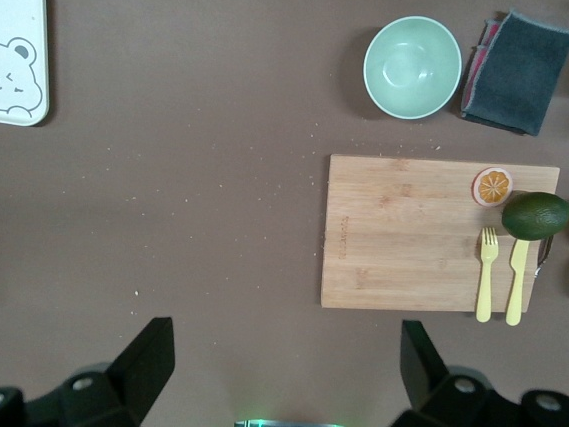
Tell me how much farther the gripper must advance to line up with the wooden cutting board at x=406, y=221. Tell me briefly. 392mm in the pointing direction.
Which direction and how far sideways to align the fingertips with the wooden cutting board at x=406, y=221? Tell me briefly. 145mm right, more or less.
